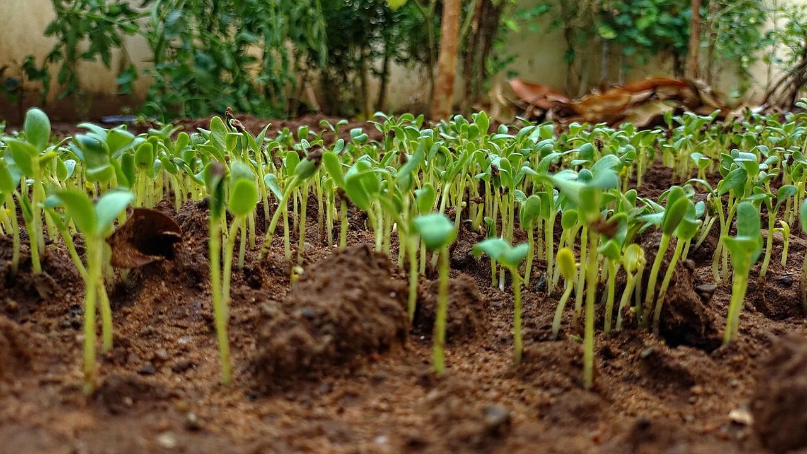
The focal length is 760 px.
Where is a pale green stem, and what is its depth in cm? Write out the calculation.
Location: (589, 313)
Edges: (586, 388), (592, 230)
Size in the image = √((592 − 586)² + (388 − 230)²) = 158 px
Physical size ≈ 4.5 cm
Distance = focal length × physical size / size in the image = 760 × 4.5 / 158 = 21.6 cm
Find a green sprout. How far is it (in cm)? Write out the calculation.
Location: (216, 264)
Edges: (213, 162), (224, 384)
Size in the image = √((224 − 213)² + (384 − 162)²) = 222 px
Physical size ≈ 6.0 cm
Distance = focal length × physical size / size in the image = 760 × 6.0 / 222 = 20.5 cm
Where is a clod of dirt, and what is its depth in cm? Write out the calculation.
Location: (333, 319)
Edges: (258, 374), (391, 275)
Size in the image = √((391 − 258)² + (374 − 275)²) = 166 px
Physical size ≈ 4.6 cm
Distance = focal length × physical size / size in the image = 760 × 4.6 / 166 = 21.1 cm
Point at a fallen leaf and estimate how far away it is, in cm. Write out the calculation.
Location: (144, 239)
Edges: (112, 253), (176, 224)
Size in the image = √((176 − 112)² + (253 − 224)²) = 70 px
Physical size ≈ 2.5 cm
Distance = focal length × physical size / size in the image = 760 × 2.5 / 70 = 27.1 cm
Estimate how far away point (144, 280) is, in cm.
26.9
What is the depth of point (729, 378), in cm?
22.0
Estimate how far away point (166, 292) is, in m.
0.27
